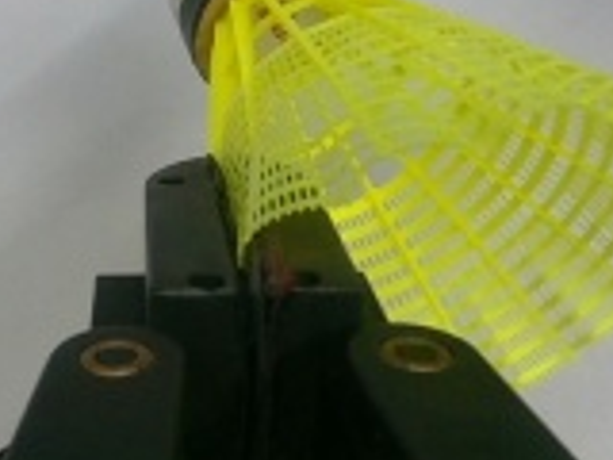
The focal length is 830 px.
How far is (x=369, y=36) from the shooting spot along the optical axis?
3.79 inches

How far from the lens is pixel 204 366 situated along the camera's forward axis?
85mm

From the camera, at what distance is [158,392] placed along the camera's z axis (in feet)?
0.236

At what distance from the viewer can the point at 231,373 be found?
85 mm

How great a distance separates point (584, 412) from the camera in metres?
0.175

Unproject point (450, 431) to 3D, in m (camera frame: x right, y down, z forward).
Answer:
(0.011, 0.016, 0.069)

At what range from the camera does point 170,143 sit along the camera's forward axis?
0.173 m

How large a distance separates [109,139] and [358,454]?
11.1cm

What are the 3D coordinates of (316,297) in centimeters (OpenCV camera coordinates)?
(0.1, 0.7, 8.5)

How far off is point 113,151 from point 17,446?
0.113 meters

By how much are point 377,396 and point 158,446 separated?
20 mm

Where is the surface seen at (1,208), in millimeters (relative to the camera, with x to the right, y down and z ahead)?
(-62, -4, 162)

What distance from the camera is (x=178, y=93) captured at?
17.6 cm

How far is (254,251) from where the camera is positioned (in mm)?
95

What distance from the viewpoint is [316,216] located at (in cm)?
10.1
